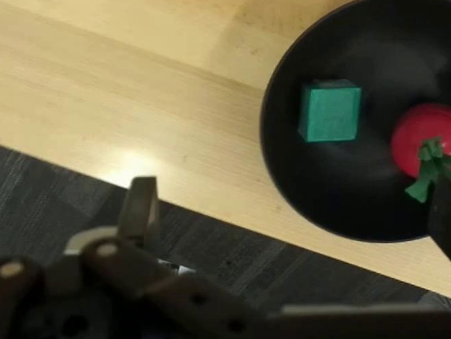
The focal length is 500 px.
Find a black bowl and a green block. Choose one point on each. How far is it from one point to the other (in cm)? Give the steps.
Black bowl: pixel (397, 22), depth ≈ 34.8 cm
Green block: pixel (332, 114), depth ≈ 36.5 cm
Gap across the image ≈ 7.5 cm
Depth gap = 36.5 - 34.8 = 1.7 cm
Total distance = sqrt(gap across the image^2 + depth gap^2) = sqrt(7.5^2 + 1.7^2) = 7.7 cm
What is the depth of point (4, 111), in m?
0.44
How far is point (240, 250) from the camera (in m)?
1.49
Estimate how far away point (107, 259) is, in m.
0.11
